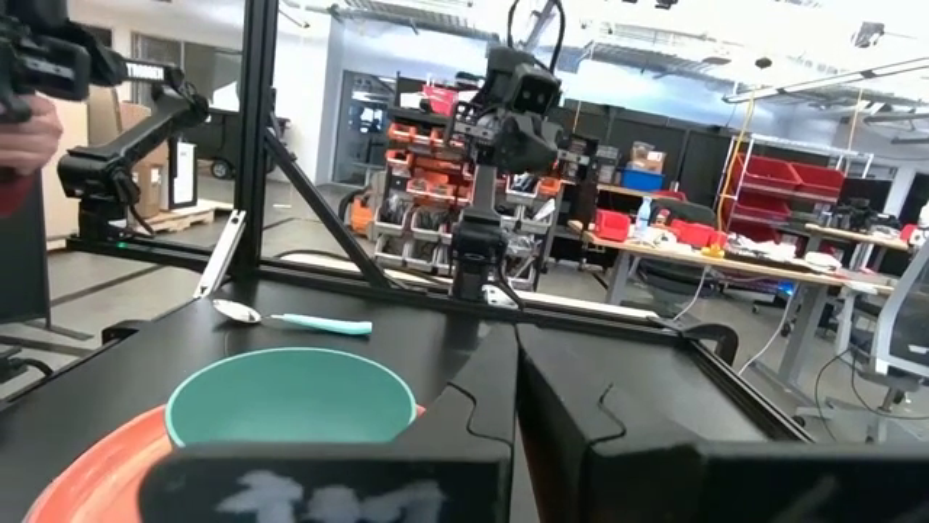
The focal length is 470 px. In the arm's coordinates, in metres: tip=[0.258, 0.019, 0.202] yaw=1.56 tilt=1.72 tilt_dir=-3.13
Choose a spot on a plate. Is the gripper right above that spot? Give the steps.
Plate: at (89, 496)
Going straight down, the gripper lands: below the picture
Offset right in the picture: about -0.199 m
Offset up in the picture: about 0.130 m
Picture right, in the arm's axes = (cos(yaw), sin(yaw)) = (cos(1.56), sin(1.56)) = (0.011, 1.000)
Picture up, in the arm's axes = (-sin(yaw), cos(yaw)) = (-1.000, 0.011)
Move = offset right * picture right + offset up * picture up = -0.199 * (0.011, 1.000) + 0.130 * (-1.000, 0.011) = (-0.132, -0.198) m
Target = tip + move = (0.258, 0.019) + (-0.132, -0.198) = (0.126, -0.179) m
Length of the move = sqrt((-0.132)^2 + (-0.198)^2) = 0.238 m
Lined up (within 0.02 m)? 0.238 >= 0.02, so no
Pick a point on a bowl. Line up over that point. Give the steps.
Bowl: at (292, 394)
Going straight down, the gripper lands: below the picture
Offset right in the picture: about -0.116 m
Offset up in the picture: about 0.216 m
Picture right, in the arm's axes = (cos(yaw), sin(yaw)) = (cos(1.56), sin(1.56)) = (0.011, 1.000)
Picture up, in the arm's axes = (-sin(yaw), cos(yaw)) = (-1.000, 0.011)
Move = offset right * picture right + offset up * picture up = -0.116 * (0.011, 1.000) + 0.216 * (-1.000, 0.011) = (-0.217, -0.114) m
Target = tip + move = (0.258, 0.019) + (-0.217, -0.114) = (0.041, -0.095) m
Length of the move = sqrt((-0.217)^2 + (-0.114)^2) = 0.245 m
Lined up before moving (within 0.02 m)? 0.245 >= 0.02, so no
